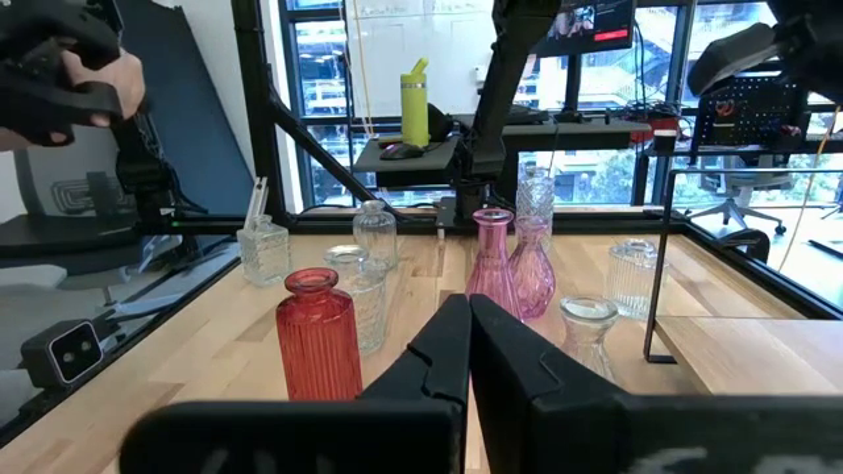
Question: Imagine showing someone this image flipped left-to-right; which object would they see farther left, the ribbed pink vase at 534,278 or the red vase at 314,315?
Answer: the ribbed pink vase

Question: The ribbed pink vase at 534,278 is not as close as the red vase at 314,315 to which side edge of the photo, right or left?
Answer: left

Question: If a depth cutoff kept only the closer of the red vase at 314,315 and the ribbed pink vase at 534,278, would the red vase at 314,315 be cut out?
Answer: no

